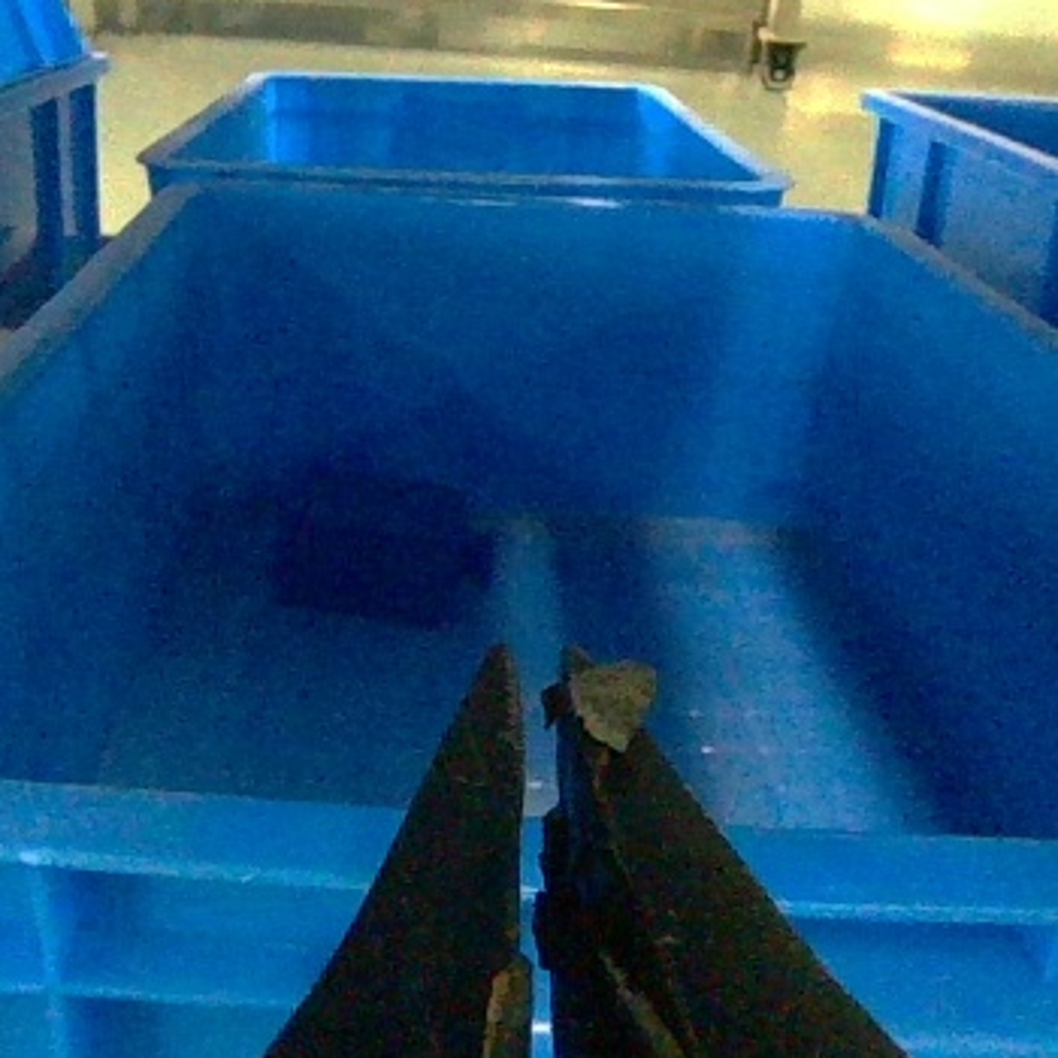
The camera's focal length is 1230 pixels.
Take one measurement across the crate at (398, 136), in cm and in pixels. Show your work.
Physical size ≈ 32.3 cm
Endpoints: (177, 132), (736, 144)
Apparent size = √((736 - 177)² + (144 - 132)²) = 559 px
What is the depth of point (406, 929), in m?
0.069
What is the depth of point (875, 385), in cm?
50.2
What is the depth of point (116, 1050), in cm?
17.4
